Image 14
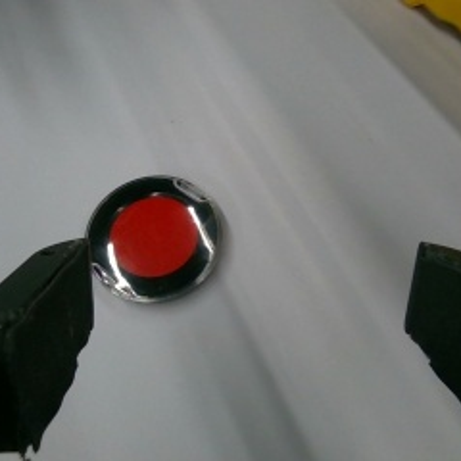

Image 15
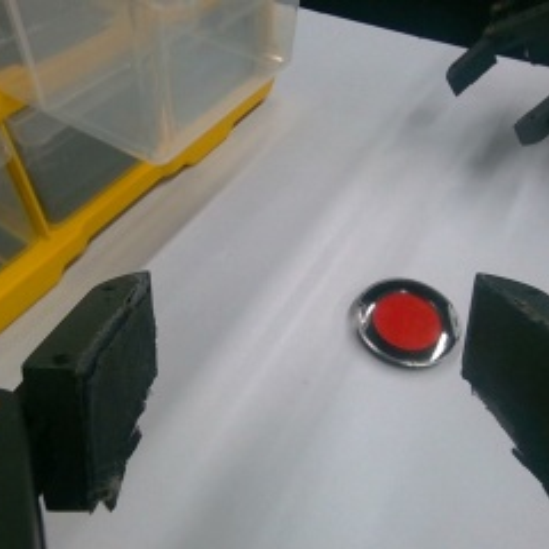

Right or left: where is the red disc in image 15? Right
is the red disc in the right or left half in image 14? Left
